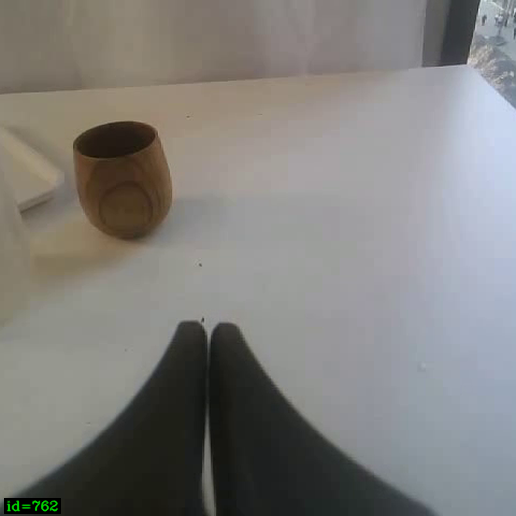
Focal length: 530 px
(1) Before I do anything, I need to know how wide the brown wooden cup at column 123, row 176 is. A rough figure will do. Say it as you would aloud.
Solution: eight centimetres
